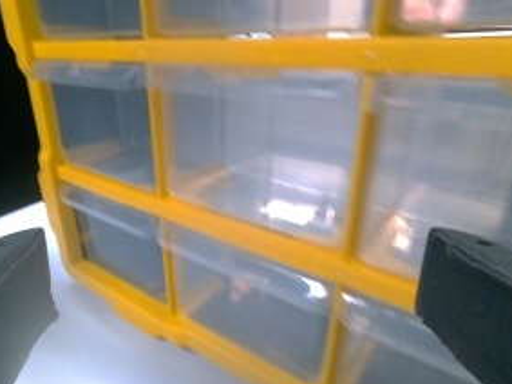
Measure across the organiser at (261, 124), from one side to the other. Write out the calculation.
Real span ≈ 8.1 cm
Opposite edges: (252, 222), (259, 70)
Span in the image = √((259 − 252)² + (222 − 70)²) = 152 px
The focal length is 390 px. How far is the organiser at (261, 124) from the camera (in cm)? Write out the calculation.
Distance from the camera = focal length × real span / span in the image = 390 × 8.1 / 152 = 20.8 cm
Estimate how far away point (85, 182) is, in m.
0.302
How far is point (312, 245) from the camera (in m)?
0.195
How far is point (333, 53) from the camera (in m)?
0.151
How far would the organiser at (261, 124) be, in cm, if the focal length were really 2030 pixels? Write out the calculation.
Distance from the camera = focal length × real span / span in the image = 2030 × 8.1 / 152 = 108.2 cm
